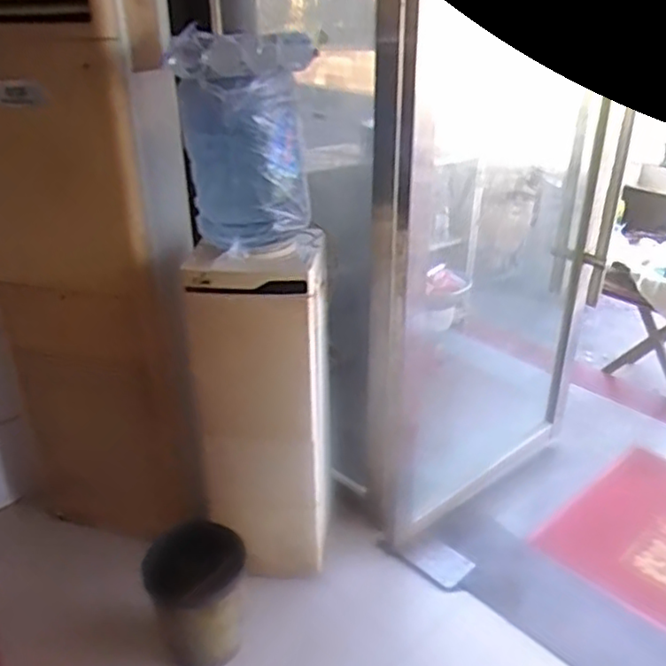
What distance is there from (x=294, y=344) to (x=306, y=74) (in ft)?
2.347

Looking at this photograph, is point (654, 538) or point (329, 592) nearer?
point (329, 592)

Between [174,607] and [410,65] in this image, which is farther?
[174,607]

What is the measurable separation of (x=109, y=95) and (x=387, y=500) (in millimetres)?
1373

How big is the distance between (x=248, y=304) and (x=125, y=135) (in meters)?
0.558

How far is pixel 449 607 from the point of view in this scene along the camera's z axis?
1.839 m

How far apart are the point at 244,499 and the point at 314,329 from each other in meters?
0.531

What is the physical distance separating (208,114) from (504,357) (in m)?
1.575

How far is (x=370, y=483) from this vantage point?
6.630 feet

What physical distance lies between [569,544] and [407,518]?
540mm

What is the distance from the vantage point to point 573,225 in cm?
211.3

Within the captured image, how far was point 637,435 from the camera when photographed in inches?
103.59

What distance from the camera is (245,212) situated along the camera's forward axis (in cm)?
155.3

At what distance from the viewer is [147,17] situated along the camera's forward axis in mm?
1574

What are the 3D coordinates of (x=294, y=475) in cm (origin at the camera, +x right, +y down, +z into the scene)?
(-10.2, 37.6, 173.1)

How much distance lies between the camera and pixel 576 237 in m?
2.103

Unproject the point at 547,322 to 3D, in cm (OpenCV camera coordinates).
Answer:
(81.0, -3.8, 247.2)

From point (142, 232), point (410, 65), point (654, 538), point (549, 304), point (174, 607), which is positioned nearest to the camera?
point (410, 65)

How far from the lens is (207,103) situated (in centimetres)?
146.8

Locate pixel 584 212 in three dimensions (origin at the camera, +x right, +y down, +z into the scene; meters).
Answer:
(0.788, -0.380, 2.058)

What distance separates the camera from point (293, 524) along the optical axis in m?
1.765

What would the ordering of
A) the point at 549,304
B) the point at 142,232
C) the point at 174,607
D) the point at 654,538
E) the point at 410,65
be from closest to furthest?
the point at 410,65, the point at 174,607, the point at 142,232, the point at 654,538, the point at 549,304

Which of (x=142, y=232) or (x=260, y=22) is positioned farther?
(x=260, y=22)
